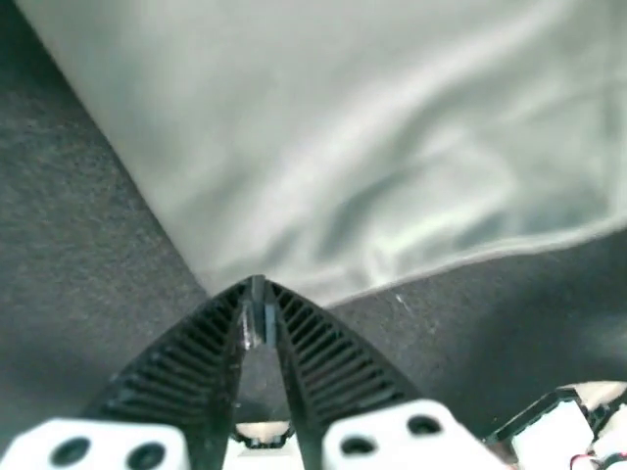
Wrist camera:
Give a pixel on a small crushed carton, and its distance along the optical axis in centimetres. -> This photo doesn't show any small crushed carton.
Compute the depth of point (201, 21) in camera coordinates. In centimetres, please. Round it. -> About 15cm.
Estimate the distance from the camera to point (57, 101). In centimetres, please. Round it. -> About 16cm.
